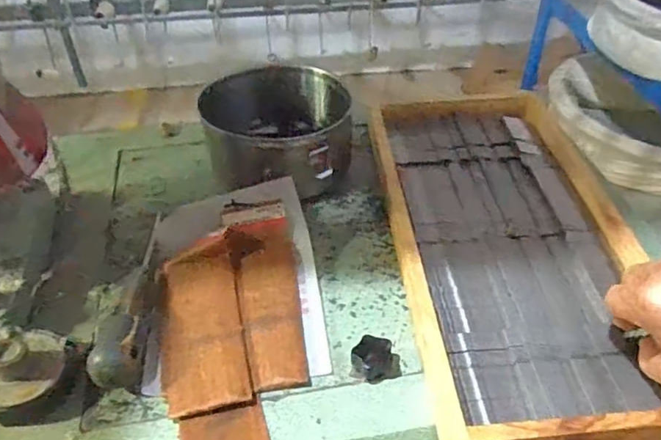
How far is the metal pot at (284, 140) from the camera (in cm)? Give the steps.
Edges: (201, 123), (352, 123)
Actual span ≈ 14.8 cm
Span in the image = 352 − 201 = 151 px
Focal length ≈ 570 px
Distance from the camera = focal length × actual span / span in the image = 570 × 14.8 / 151 = 55.9 cm
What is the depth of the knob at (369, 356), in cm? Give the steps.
Edges: (372, 335), (372, 383)
Actual span ≈ 3.4 cm
Span in the image = 383 − 335 = 48 px
Distance from the camera = focal length × actual span / span in the image = 570 × 3.4 / 48 = 40.4 cm
